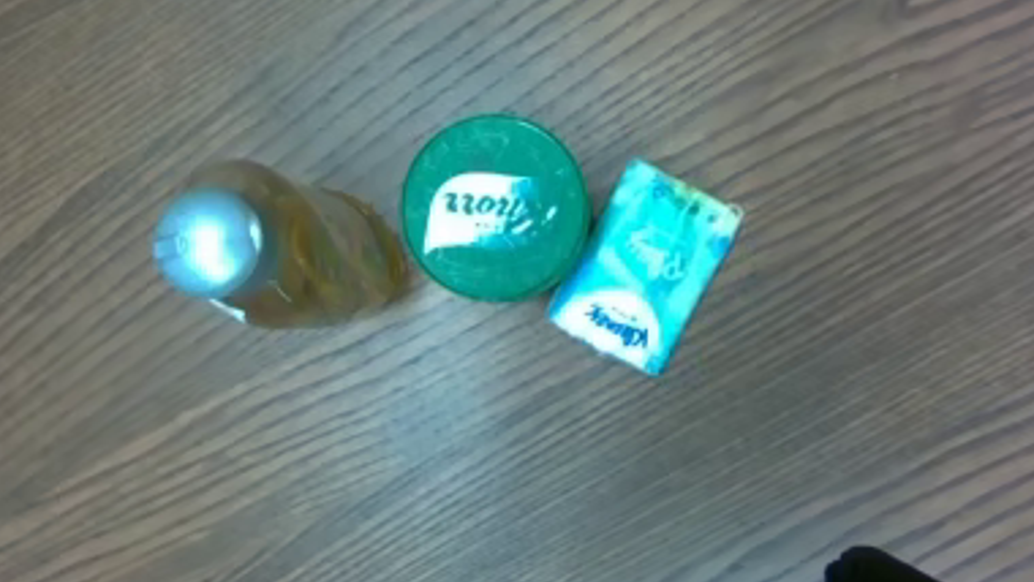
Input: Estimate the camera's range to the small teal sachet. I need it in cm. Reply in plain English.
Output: About 34.6 centimeters from the camera.
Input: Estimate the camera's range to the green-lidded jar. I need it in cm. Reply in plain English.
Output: About 29.7 centimeters from the camera.
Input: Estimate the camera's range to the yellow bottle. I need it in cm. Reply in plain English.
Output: About 23.8 centimeters from the camera.
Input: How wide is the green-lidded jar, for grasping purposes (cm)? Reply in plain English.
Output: Roughly 6.4 centimeters.
